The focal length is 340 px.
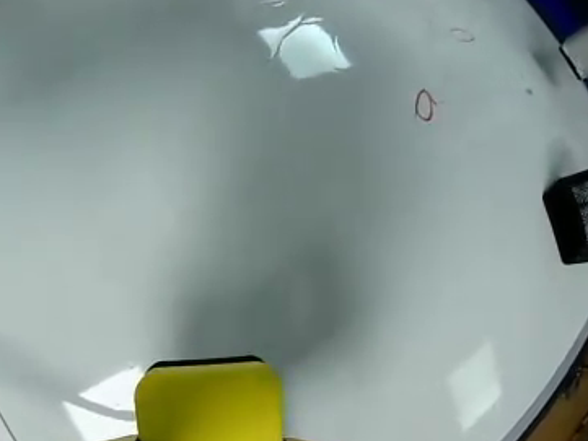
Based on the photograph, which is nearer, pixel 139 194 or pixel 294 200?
pixel 139 194

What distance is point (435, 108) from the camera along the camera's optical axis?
0.244 m

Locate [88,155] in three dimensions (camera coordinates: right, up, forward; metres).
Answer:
(-0.110, 0.041, 0.164)

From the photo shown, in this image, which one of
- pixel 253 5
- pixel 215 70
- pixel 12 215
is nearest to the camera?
pixel 12 215

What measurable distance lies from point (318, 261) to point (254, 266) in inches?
1.37

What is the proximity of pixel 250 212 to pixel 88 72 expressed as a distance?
0.454 feet

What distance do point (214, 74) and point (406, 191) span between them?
138mm

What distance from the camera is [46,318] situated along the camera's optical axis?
5.38 inches

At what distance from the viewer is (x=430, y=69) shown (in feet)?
0.842

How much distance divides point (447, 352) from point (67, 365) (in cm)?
22.6

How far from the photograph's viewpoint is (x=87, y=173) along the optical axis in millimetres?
162

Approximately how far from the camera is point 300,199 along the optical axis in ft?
0.625

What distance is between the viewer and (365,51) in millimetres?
239

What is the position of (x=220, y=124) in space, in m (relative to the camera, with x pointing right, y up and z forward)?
(-0.039, 0.056, 0.189)

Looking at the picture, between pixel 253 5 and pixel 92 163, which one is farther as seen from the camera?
pixel 253 5

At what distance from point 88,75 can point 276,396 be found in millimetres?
209

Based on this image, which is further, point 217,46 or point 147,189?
point 217,46

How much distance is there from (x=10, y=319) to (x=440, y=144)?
0.297 metres

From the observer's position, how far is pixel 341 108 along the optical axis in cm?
21.5

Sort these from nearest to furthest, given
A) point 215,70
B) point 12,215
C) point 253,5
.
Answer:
point 12,215 < point 215,70 < point 253,5

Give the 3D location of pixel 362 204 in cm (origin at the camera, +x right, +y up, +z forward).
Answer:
(4.1, 1.1, 20.1)

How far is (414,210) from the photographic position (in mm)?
212

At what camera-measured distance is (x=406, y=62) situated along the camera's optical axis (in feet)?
0.817
